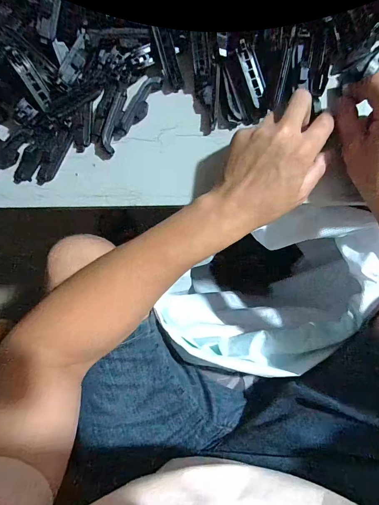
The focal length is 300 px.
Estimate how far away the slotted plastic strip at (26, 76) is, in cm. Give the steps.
Edge pixels: (7, 48), (48, 109)
Physical span ≈ 7.7 cm
Span in the image = sqrt((48 - 7)^2 + (109 - 48)^2) = 73 px
Depth = focal length * physical span / span in the image = 300 * 7.7 / 73 = 31.6 cm
